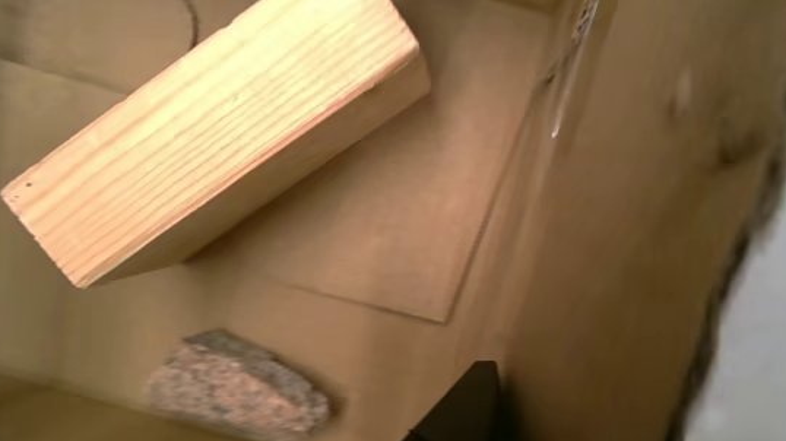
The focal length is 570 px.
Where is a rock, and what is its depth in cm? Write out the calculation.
Position in the image: (222, 381)
Endpoints: (165, 363), (329, 411)
Size in the image = sqrt((329 - 165)^2 + (411 - 363)^2) = 171 px
True size: about 6.2 cm
Distance = focal length * true size / size in the image = 570 * 6.2 / 171 = 20.7 cm
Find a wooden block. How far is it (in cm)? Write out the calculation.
Position in the image: (319, 62)
Endpoints: (47, 251), (395, 10)
Size in the image = sqrt((395 - 47)^2 + (251 - 10)^2) = 423 px
True size: about 12.2 cm
Distance = focal length * true size / size in the image = 570 * 12.2 / 423 = 16.4 cm
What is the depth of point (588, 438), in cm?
6.5
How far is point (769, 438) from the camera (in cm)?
22.3
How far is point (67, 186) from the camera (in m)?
0.160
